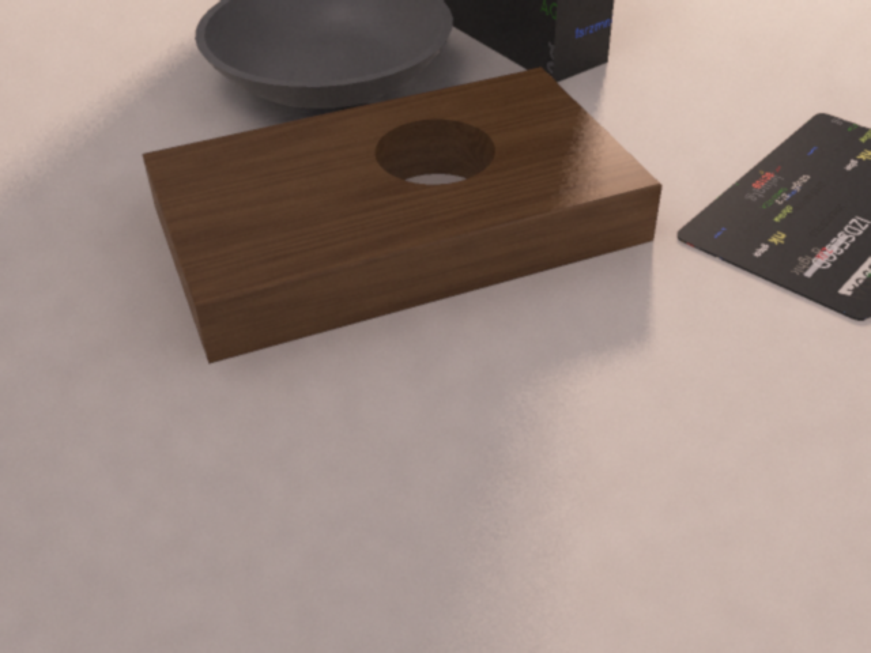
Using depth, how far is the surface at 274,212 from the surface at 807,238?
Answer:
Approximately 14.1 cm
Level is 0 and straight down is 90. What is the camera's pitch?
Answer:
Approximately 42°
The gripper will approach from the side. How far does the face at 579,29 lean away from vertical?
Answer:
Approximately 0°
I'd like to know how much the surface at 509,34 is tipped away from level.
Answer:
Approximately 90°
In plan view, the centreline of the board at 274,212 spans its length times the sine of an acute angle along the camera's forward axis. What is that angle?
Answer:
Approximately 22°
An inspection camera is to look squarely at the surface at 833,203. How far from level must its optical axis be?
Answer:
Approximately 90°
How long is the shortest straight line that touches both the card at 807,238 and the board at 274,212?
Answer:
Approximately 0.7 cm
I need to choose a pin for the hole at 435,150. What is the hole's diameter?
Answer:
Approximately 3.3 cm
